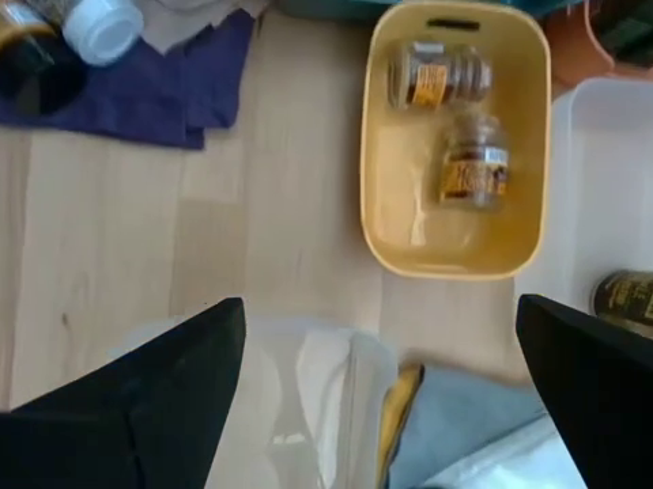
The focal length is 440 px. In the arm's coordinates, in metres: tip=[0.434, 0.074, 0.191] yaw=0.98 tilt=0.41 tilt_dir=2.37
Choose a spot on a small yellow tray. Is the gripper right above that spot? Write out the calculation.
Small yellow tray: at (380, 204)
Going straight down, the gripper lands at: (328, 284)
Offset right in the picture ≈ 0.035 m
Offset up in the picture ≈ 0.054 m
Picture right, in the arm's axes = (cos(yaw), sin(yaw)) = (cos(0.98), sin(0.98)) = (0.557, 0.830)
Picture up, in the arm's axes = (-sin(yaw), cos(yaw)) = (-0.830, 0.557)
Move = offset right · picture right + offset up · picture up = 0.035 · (0.557, 0.830) + 0.054 · (-0.830, 0.557) = (-0.025, 0.059) m
Goal = tip + move = (0.434, 0.074) + (-0.025, 0.059) = (0.409, 0.133) m
Length of the move = √((-0.025)² + 0.059²) = 0.064 m
Lined up (within 0.02 m)? 0.064 ≥ 0.02, so no
